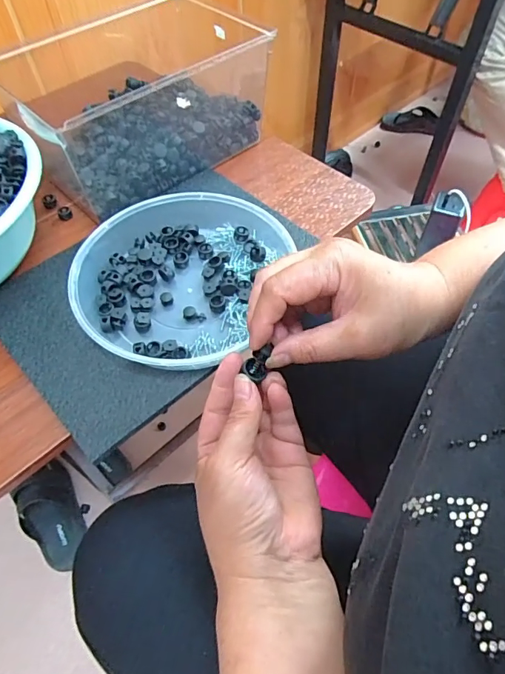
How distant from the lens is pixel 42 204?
2.120 feet

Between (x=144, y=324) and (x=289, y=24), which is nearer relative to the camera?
(x=144, y=324)

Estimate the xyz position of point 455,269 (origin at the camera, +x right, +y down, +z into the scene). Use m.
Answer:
(0.129, -0.043, 0.285)

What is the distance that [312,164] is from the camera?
654 millimetres

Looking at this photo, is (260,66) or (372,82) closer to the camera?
(260,66)

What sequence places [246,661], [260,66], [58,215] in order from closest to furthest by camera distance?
[246,661], [58,215], [260,66]

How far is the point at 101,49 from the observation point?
0.933 m

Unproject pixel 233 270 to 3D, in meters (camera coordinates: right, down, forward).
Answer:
(-0.021, -0.074, 0.504)

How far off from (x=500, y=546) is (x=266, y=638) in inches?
5.80

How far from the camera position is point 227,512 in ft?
0.814

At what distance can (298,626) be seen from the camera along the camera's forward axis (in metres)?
0.223

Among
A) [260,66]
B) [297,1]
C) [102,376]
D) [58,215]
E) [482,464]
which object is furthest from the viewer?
[297,1]

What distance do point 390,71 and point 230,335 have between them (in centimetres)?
208.8

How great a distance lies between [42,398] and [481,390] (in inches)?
16.10

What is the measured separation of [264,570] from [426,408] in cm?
12.4

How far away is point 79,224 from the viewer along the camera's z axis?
24.44 inches

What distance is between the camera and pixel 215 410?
30.1cm

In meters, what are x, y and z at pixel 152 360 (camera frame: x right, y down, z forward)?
(-0.090, 0.021, 0.408)

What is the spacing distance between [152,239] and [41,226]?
17.3cm

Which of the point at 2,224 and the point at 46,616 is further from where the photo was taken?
the point at 46,616

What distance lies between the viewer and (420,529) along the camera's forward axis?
0.441 ft

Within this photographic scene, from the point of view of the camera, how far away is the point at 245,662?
8.43 inches

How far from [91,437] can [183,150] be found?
40.5cm
